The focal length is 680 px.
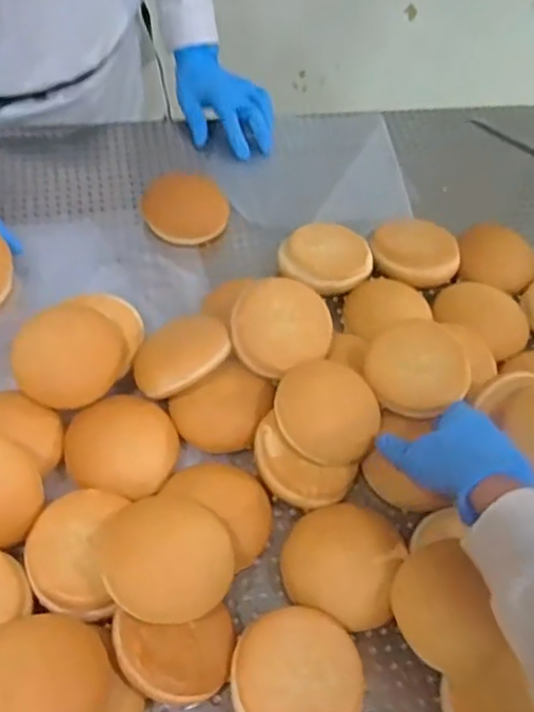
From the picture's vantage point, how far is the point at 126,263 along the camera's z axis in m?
0.770

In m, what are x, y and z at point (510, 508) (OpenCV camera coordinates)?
(0.159, 0.101, 0.457)

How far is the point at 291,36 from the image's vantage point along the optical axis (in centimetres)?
169.4

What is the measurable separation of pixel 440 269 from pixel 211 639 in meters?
0.471

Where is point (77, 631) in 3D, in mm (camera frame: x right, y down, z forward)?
(-134, 194, 471)

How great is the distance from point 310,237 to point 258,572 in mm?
365

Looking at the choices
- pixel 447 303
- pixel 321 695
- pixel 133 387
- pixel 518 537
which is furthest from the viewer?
pixel 447 303

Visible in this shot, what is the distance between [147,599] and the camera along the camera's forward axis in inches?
19.54

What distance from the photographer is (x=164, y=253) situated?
0.779 meters

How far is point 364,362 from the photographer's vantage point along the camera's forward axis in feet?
2.120

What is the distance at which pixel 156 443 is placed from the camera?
1.995 feet

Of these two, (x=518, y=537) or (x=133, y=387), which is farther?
(x=133, y=387)

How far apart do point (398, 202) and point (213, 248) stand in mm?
234

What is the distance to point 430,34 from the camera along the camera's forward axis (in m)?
1.798

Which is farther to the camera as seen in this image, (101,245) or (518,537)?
(101,245)

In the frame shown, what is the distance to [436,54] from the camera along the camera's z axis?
1.837 m

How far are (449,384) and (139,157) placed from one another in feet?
1.686

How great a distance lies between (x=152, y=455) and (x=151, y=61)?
2.320ft

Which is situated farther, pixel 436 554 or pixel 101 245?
pixel 101 245

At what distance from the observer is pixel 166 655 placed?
488mm

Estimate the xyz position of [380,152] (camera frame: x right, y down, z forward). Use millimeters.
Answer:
(145, -262, 894)

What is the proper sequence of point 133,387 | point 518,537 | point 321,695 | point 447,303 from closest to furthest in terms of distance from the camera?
point 518,537 → point 321,695 → point 133,387 → point 447,303

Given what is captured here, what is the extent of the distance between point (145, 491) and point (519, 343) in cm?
43.0
